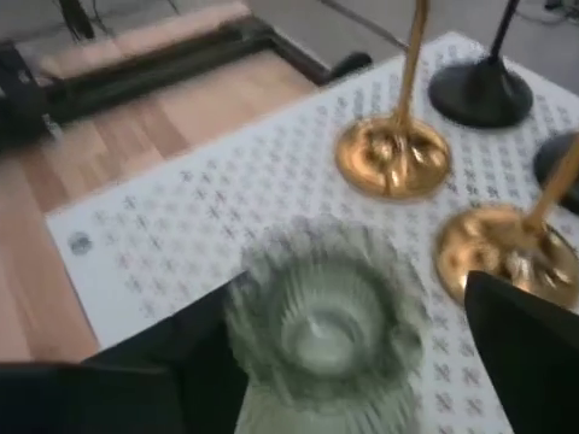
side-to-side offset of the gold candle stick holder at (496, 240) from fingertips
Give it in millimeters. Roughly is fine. 62 right
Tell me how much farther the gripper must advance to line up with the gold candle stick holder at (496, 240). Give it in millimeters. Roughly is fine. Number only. 64
